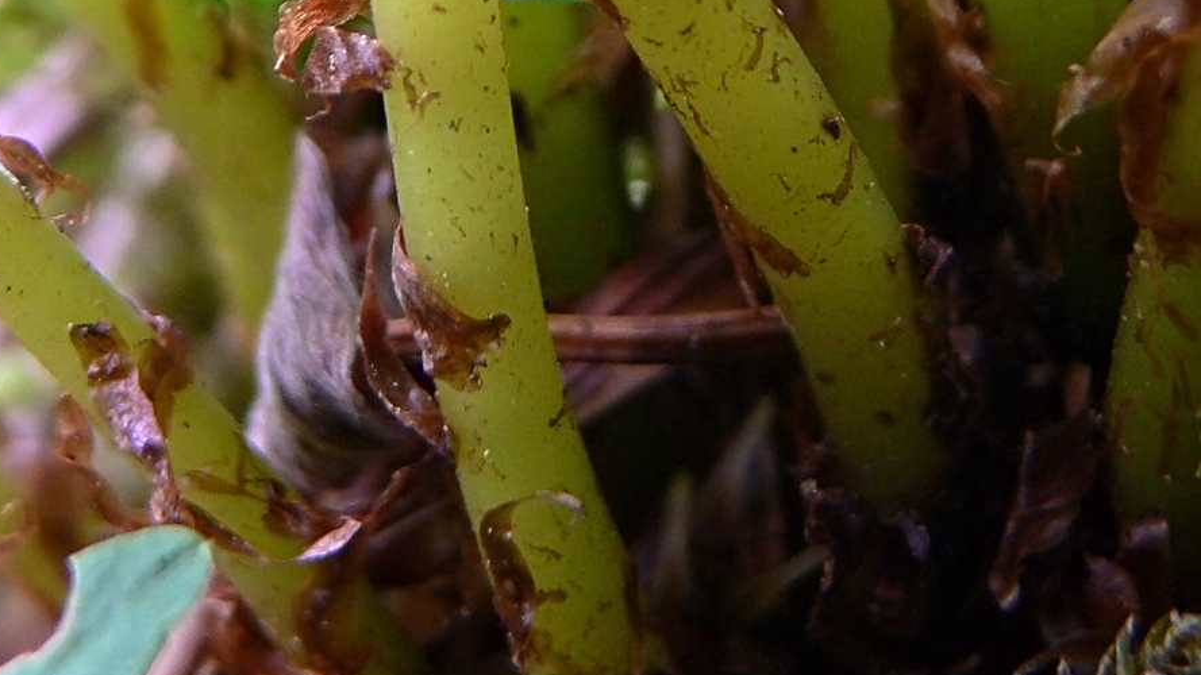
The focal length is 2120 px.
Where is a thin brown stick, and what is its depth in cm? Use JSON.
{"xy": [649, 335], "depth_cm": 7.5}
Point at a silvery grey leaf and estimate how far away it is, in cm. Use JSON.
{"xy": [315, 347], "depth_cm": 7.1}
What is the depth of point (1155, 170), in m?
0.061
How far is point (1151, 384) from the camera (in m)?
0.065
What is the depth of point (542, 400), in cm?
6.3
